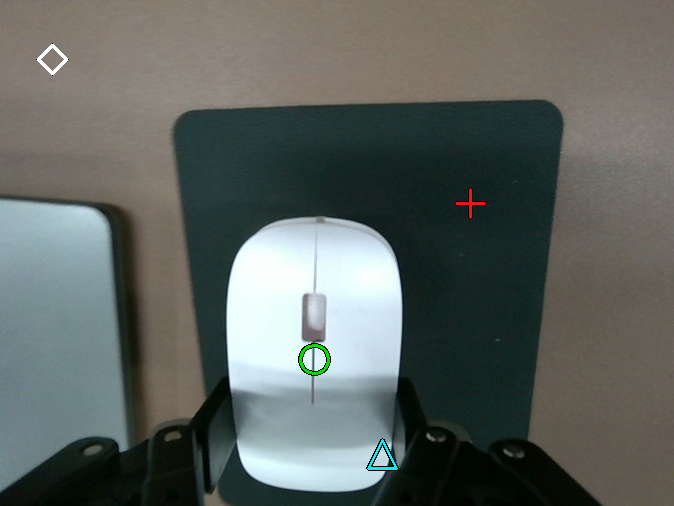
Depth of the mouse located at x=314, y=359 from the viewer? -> About 133 mm
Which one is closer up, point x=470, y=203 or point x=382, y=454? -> Point x=382, y=454
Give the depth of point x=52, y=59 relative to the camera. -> About 163 mm
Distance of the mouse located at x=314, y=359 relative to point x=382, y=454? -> About 46 mm
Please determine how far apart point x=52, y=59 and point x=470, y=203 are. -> About 181 mm
